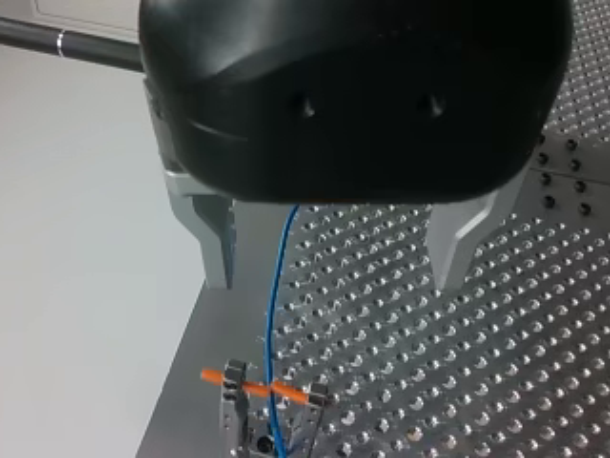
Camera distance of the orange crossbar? Around 7.0 in.
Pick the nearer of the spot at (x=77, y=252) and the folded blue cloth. I can't see the folded blue cloth here.
